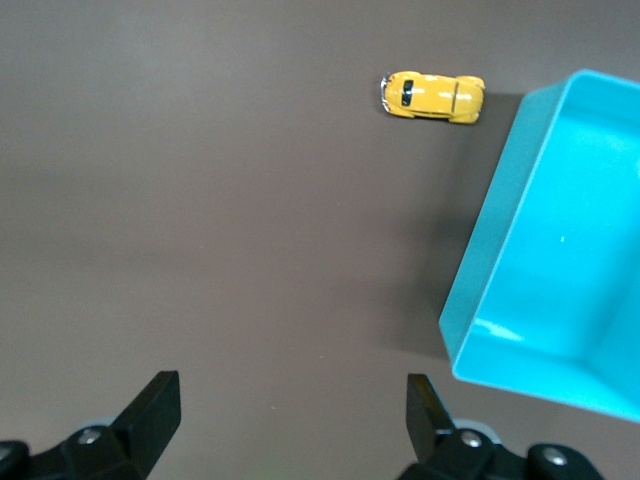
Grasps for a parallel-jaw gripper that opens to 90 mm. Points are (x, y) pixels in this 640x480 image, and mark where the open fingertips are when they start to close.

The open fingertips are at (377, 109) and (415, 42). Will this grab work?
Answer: No

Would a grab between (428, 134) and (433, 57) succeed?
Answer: Yes

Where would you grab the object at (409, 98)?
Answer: [[428, 127], [437, 66]]

